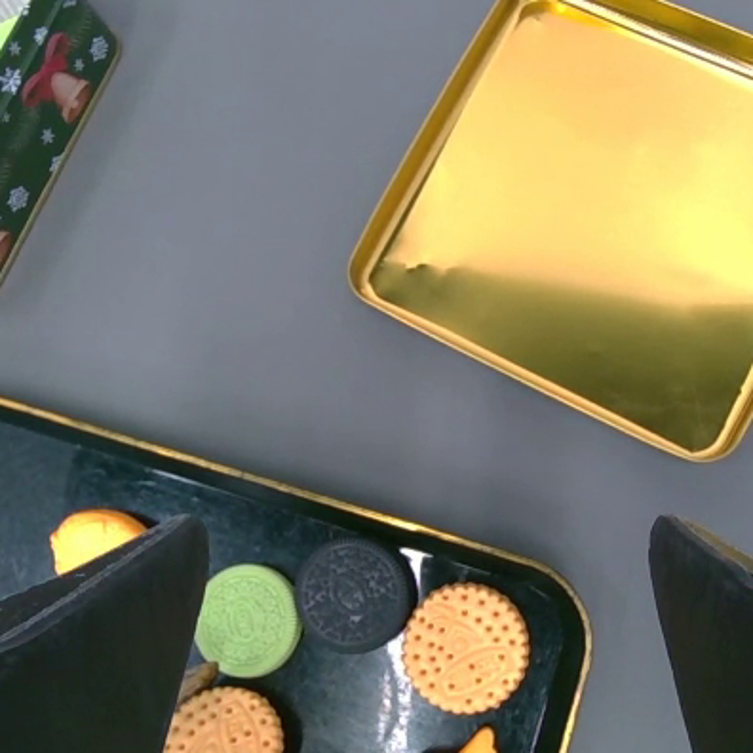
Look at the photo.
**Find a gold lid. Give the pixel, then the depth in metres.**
x=626, y=234, 0.31 m

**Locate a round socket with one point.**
not in frame

